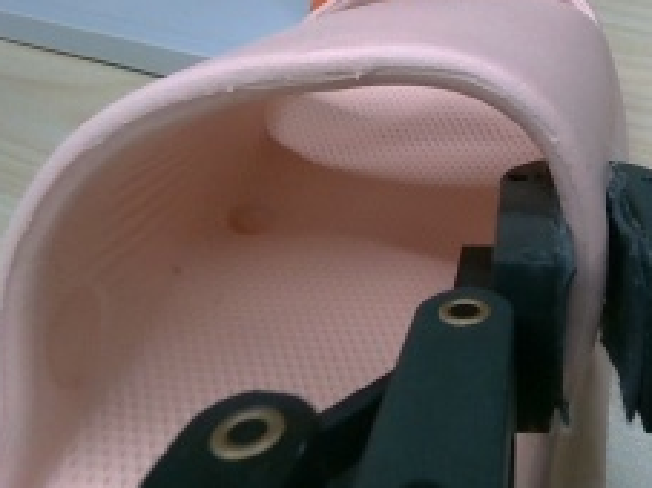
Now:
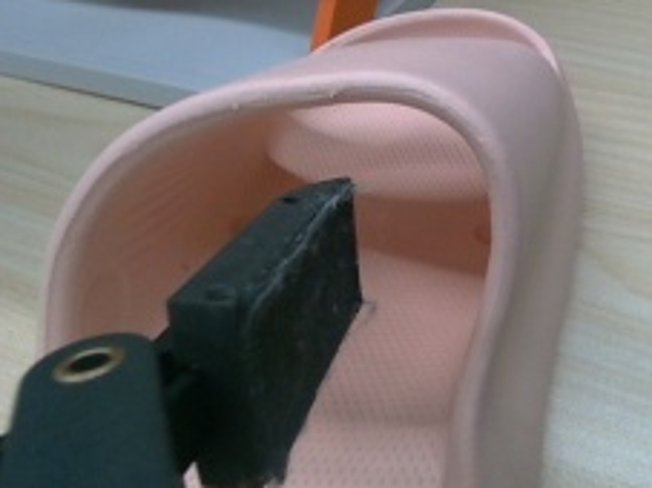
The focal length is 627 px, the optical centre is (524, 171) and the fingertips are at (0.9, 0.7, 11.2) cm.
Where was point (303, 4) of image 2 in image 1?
out of view
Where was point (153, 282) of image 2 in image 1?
[138, 293]
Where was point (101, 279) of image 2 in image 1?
[71, 299]
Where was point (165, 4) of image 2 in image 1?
out of view
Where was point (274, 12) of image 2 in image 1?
out of view
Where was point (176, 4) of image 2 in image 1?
out of view
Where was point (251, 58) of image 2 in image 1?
[243, 15]
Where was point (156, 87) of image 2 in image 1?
[133, 46]
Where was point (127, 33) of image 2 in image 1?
out of view
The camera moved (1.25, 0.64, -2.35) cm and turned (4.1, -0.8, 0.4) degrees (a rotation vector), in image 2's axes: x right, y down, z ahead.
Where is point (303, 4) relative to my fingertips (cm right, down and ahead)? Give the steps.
Match in image 1: out of view, so can't triangulate
Depth: about 29.1 cm
Right of the camera = (x - centre x) * depth / focal length = (303 - 524) * 29.1 / 627 = -10.3 cm
Down from the camera = (y - centre y) * depth / focal length = (4 - 171) * 29.1 / 627 = -7.8 cm
Offset = (right, down, depth) - fingertips = (-10.3, -7.8, 29.1) - (0.9, 0.7, 11.2) = (-11.2, -8.5, 17.9) cm
Between the fingers? no
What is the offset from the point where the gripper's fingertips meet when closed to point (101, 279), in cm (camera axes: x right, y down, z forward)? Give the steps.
Match in image 1: (71, 299)
Lens distortion: small
With the camera's turn undone = (71, 299) rotated by (-4.1, 0.8, -0.4) degrees = (77, 348)
Parallax in y = 348 - 279 = 69 px
Pixels from centre = 348 - 171 = 177 px
Depth = (focal length * move down - pixels from centre * move ahead) / parallax = (627 * 0.64 - 177 * (-2.35)) / 69 = (401.28 - (-415.95)) / 69 = 817.23 / 69 = 11.8 cm
Right of the camera = (x - centre x) * depth / focal length = (101 - 524) * 11.8 / 627 = -8.0 cm
Down from the camera = (y - centre y) * depth / focal length = (279 - 171) * 11.8 / 627 = 2.0 cm
Offset = (right, down, depth) - fingertips = (-8.0, 2.0, 11.8) - (0.9, 0.7, 11.2) = (-8.9, 1.3, 0.6) cm
Between the fingers? no
